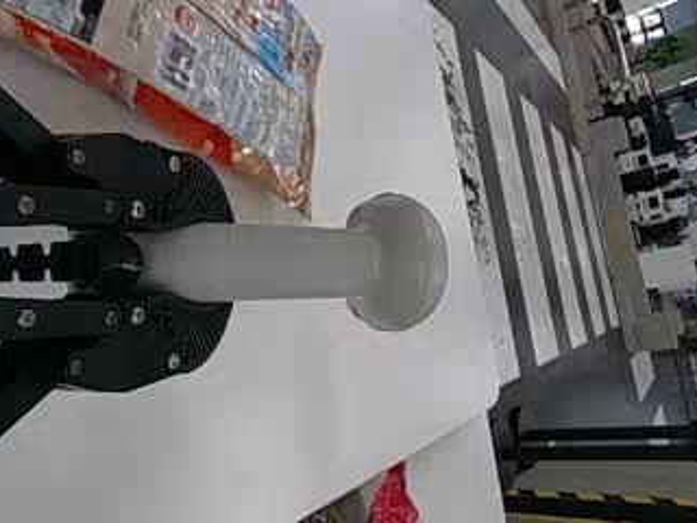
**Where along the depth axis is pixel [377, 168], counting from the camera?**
19.5 in

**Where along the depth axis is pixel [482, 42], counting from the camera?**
137.3 in

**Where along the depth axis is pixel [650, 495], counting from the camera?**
76.4 in

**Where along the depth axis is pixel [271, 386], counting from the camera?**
13.2 in

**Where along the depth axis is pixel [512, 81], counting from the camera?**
155.7 in

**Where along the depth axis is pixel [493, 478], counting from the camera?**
25.5 in

